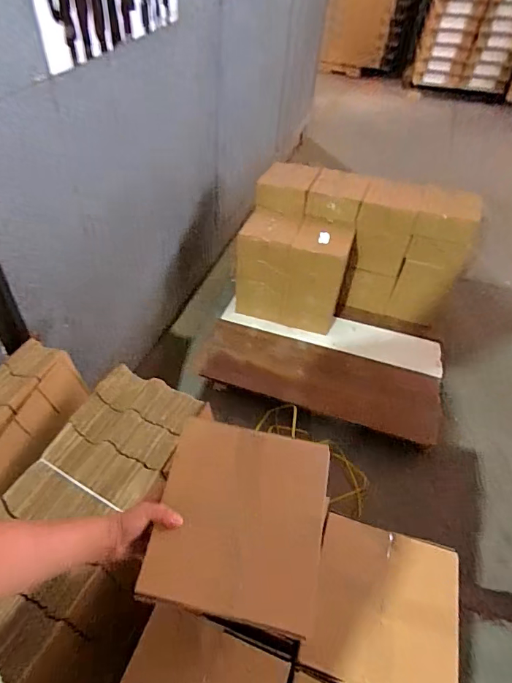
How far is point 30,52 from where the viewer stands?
3.448 feet

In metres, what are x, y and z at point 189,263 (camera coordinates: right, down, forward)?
(-0.413, -0.439, 2.540)

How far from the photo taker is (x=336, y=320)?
2.214m

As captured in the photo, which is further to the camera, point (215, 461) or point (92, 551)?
point (215, 461)

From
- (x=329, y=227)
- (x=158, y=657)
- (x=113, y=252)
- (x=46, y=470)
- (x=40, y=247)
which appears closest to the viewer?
(x=158, y=657)

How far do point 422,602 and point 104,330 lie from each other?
140.7cm

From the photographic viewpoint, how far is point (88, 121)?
1.258 metres

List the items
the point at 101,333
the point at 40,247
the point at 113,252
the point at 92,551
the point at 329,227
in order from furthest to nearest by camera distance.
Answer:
the point at 329,227 > the point at 101,333 > the point at 113,252 > the point at 40,247 > the point at 92,551

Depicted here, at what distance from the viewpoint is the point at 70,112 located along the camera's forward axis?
3.917 feet

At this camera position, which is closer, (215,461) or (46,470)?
(215,461)

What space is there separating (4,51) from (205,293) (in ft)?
4.861

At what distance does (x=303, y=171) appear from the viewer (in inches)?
81.54

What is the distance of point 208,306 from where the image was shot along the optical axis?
2294 millimetres

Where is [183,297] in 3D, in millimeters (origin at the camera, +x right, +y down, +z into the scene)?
(-417, -226, 2348)

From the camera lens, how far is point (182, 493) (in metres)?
0.674

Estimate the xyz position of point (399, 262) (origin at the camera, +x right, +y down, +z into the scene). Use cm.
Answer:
(62.7, -33.7, 205.5)

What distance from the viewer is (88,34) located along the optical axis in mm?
1203

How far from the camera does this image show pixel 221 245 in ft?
8.330

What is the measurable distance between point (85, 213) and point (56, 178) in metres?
0.148

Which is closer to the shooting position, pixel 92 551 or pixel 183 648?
pixel 92 551

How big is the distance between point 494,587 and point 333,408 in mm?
830

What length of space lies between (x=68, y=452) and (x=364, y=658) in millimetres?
723

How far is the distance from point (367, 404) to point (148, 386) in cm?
101.9
